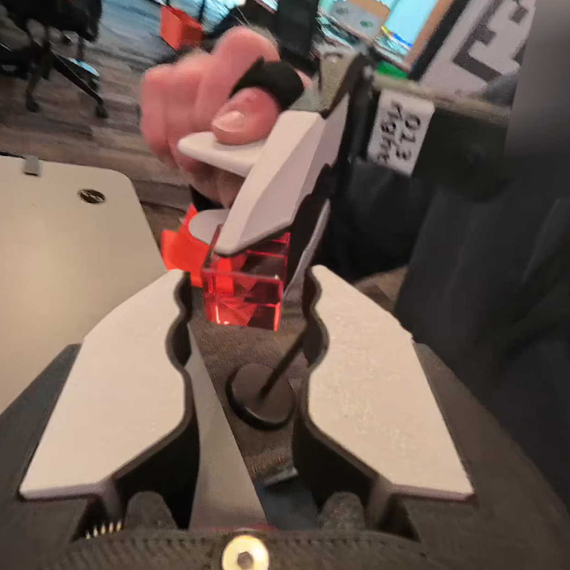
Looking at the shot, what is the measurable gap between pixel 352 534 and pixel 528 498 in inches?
1.23

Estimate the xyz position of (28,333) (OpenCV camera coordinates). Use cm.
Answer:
(-23.5, 4.4, 31.6)

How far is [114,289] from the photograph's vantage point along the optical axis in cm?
39.7

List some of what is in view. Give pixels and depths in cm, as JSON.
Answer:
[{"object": "translucent red cube", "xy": [244, 293], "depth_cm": 11.6}]

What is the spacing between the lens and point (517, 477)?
2.58 inches

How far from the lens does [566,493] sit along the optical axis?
23.6cm

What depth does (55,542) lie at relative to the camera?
0.05m

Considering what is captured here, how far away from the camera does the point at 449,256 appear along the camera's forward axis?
346mm

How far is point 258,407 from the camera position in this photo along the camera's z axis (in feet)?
3.85

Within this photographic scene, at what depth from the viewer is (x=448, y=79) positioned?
67.7 cm

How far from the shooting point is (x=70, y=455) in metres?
0.06

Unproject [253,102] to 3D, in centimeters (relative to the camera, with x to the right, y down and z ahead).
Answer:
(-1.4, -7.1, 14.9)

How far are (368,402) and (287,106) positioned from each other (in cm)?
12.6

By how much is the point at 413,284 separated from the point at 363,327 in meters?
0.29

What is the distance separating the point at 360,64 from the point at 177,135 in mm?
92
